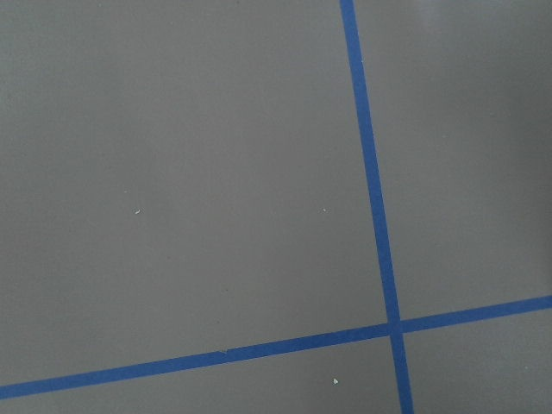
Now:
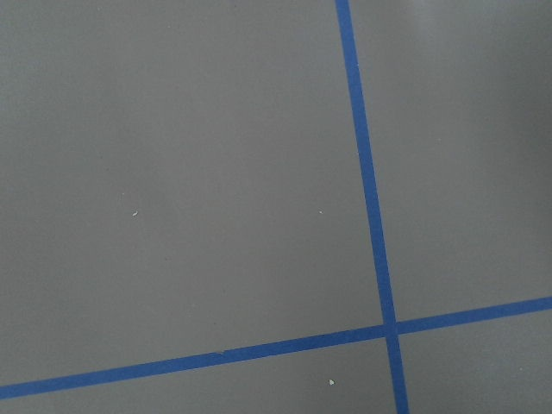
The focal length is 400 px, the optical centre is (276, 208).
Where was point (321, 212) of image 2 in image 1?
[325, 210]
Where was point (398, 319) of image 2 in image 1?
[402, 318]
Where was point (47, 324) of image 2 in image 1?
[50, 323]
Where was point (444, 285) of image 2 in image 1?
[449, 283]
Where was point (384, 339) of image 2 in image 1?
[388, 337]
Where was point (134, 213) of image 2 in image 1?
[137, 211]
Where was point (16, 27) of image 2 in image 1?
[17, 24]
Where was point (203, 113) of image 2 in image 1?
[205, 110]
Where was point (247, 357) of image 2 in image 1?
[251, 356]
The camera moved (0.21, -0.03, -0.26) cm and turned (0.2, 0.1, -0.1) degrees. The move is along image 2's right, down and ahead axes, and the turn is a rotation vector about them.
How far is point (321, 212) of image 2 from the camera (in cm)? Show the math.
Same point in image 1: (325, 210)
Lens distortion: small
With the camera's turn undone = (325, 210) rotated by (-0.2, -0.1, 0.1) degrees = (324, 211)
Disparity in x = 324 - 321 = 3 px, too small to triangulate
Depth ~ 31.5 cm
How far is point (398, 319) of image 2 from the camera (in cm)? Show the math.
Same point in image 1: (402, 318)
Lens distortion: small
With the camera's turn undone = (402, 318) rotated by (-0.2, -0.1, 0.1) degrees = (401, 320)
Disparity in x = 401 - 398 = 3 px, too small to triangulate
Depth ~ 31.8 cm
